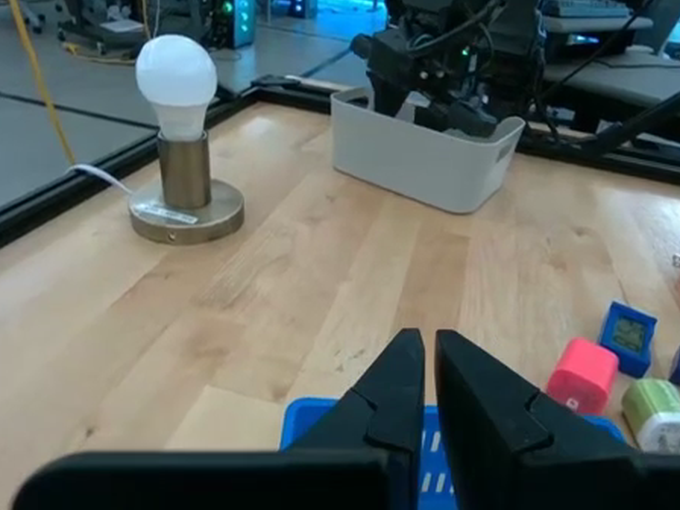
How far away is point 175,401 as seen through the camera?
0.288 meters

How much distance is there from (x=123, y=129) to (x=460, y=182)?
2790 millimetres

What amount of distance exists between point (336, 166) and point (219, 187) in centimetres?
15.4

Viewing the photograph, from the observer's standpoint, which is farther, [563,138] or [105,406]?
[563,138]

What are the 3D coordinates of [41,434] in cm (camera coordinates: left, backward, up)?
(15.3, -26.3, -9.3)

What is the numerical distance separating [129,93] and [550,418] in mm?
3813

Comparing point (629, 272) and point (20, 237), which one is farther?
point (629, 272)

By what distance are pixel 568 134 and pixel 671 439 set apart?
0.609m

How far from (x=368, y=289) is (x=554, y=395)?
161mm

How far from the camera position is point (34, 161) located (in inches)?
94.81

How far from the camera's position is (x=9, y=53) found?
387.5cm

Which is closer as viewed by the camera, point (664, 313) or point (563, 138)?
point (664, 313)

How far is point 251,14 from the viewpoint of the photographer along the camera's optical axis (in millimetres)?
4671

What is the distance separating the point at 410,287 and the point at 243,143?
0.335m

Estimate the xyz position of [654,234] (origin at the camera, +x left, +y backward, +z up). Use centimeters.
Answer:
(-35.5, -52.3, 2.3)

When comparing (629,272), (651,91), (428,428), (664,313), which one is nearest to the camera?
(428,428)

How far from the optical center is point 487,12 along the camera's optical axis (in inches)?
18.08

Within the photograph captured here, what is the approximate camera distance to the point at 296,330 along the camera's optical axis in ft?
1.137

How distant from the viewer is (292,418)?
0.701ft

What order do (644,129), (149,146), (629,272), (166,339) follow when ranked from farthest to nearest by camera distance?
(644,129) → (149,146) → (629,272) → (166,339)

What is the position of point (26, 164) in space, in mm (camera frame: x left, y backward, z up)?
(1432, -2371, 414)

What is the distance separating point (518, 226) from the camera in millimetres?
507

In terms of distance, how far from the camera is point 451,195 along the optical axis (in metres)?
0.503
